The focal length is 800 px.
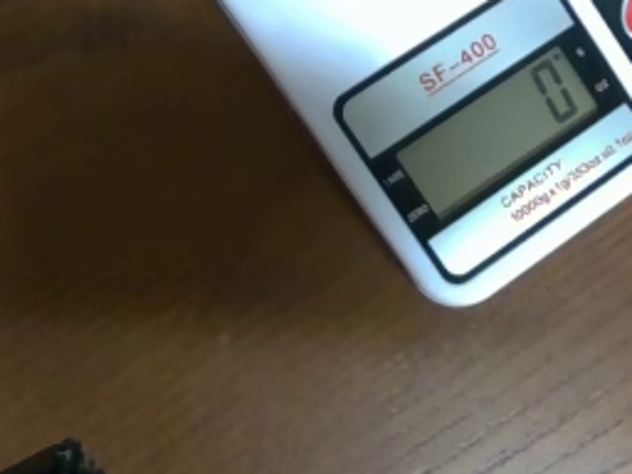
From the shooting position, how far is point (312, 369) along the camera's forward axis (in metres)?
0.212

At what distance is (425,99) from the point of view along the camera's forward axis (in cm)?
19.8

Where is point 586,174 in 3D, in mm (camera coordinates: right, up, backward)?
(69, 16, -198)

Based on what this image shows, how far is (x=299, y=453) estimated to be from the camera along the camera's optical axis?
210 millimetres

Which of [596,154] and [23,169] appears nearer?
[596,154]

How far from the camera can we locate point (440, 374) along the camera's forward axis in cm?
20.9

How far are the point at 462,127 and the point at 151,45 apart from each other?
0.087 m

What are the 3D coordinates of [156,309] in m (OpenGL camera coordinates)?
(-0.039, -0.018, -0.217)

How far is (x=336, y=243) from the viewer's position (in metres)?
0.216

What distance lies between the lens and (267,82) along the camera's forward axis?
0.222 meters

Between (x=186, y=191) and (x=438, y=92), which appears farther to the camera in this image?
(x=186, y=191)

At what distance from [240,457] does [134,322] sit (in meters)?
0.044

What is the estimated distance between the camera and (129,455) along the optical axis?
0.699 ft

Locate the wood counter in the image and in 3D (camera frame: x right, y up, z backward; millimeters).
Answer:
(1, 245), at (-78, -2, -222)

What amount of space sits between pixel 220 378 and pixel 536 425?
83 millimetres

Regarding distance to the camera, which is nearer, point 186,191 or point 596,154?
point 596,154

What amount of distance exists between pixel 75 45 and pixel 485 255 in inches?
4.80

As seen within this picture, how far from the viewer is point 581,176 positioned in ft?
0.649
